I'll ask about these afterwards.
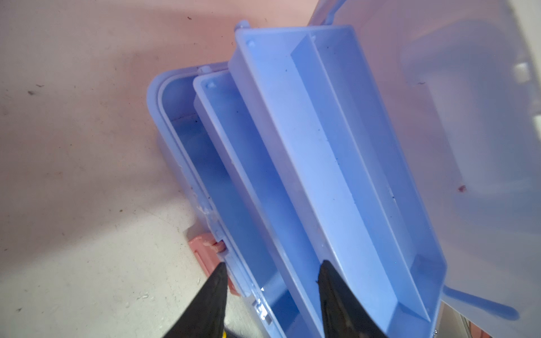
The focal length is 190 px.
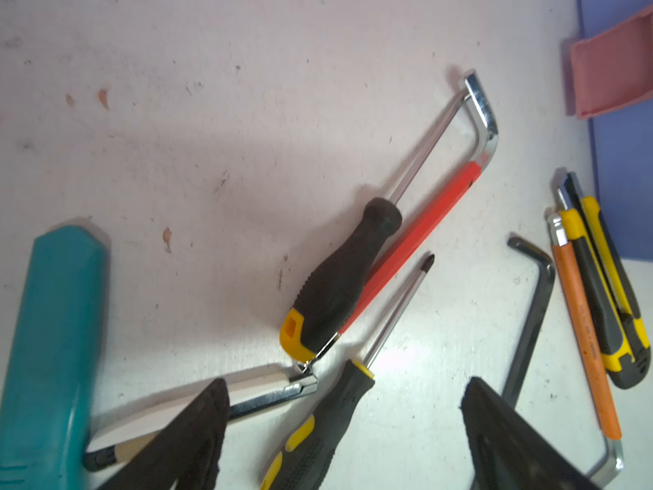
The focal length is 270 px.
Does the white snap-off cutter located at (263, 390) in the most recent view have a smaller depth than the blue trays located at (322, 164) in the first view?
No.

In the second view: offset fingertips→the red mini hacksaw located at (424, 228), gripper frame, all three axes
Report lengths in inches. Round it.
2 in to the right / 1 in up / 3 in forward.

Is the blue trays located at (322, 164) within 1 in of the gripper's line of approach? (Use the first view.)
No.

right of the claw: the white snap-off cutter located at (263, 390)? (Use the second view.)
No.

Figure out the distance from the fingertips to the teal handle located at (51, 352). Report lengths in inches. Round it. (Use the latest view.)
5 in.

